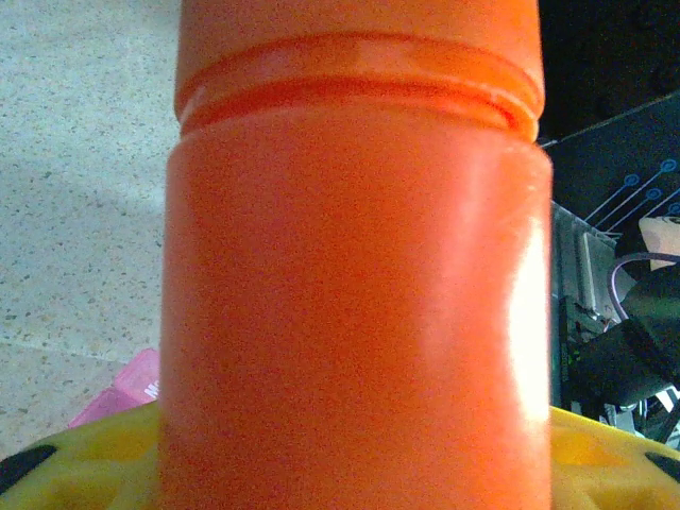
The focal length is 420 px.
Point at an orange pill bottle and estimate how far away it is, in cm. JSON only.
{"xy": [356, 287], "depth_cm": 4.5}
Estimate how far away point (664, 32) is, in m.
0.094
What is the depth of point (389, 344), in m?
0.045
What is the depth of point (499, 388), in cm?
4.8
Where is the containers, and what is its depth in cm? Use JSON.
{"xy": [125, 390], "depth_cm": 21.1}
